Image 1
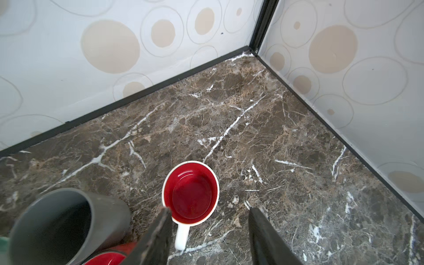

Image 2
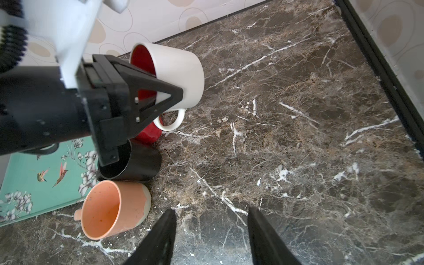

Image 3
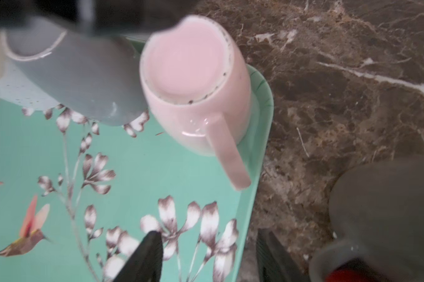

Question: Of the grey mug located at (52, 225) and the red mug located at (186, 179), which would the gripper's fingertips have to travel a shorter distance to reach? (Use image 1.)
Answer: The red mug

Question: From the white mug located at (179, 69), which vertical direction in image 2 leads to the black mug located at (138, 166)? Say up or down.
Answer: Down

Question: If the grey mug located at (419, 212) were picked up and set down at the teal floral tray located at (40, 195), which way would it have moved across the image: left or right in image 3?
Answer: Left

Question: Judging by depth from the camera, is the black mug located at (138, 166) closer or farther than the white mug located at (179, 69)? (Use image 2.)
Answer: Farther

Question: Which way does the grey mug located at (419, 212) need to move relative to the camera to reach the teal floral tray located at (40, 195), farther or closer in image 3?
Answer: Farther

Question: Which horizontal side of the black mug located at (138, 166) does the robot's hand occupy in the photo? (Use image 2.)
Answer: Right

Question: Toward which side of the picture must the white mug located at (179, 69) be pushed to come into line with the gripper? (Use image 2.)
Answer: Right

